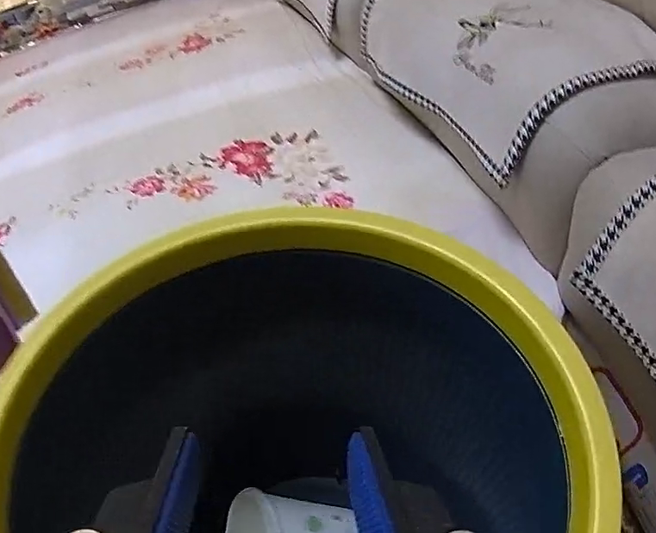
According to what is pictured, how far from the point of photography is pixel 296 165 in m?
1.05

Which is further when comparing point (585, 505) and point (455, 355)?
point (455, 355)

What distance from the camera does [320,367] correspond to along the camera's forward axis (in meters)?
0.26

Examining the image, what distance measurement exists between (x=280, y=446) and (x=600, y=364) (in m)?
0.64

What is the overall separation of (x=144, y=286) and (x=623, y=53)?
873 millimetres

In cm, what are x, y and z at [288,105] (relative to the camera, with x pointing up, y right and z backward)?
(38.3, -8.8, -122.0)

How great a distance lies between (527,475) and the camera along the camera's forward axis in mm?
184

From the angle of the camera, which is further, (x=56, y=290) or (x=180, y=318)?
(x=56, y=290)

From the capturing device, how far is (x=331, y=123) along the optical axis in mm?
1149

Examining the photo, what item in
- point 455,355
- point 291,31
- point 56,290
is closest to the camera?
point 455,355

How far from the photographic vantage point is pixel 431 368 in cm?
23.4

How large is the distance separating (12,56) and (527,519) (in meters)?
2.36

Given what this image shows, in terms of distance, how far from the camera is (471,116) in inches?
33.03

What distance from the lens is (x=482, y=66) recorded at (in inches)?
31.74

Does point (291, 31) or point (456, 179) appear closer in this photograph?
point (456, 179)

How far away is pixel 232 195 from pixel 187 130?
294mm

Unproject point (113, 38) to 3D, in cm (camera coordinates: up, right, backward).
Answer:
(85.0, -75.3, -169.6)

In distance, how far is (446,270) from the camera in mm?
215

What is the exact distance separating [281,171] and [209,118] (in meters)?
0.30

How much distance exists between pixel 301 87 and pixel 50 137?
67.3cm

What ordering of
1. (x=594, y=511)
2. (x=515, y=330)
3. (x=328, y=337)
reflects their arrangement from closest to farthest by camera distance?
(x=594, y=511)
(x=515, y=330)
(x=328, y=337)

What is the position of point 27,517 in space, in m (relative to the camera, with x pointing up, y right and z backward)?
(-0.095, -0.115, -0.164)

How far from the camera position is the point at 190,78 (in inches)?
54.06
